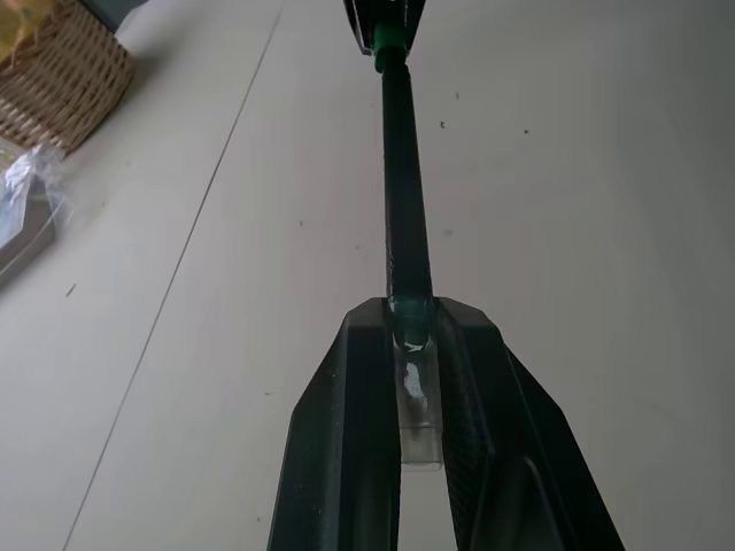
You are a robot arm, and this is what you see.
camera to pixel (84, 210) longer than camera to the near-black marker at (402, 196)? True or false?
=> true
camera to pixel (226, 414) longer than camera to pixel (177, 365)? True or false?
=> false
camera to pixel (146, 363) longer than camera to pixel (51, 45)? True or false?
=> false
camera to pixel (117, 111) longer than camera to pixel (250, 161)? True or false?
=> true
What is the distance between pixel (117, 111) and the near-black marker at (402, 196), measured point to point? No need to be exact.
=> ~0.47 m
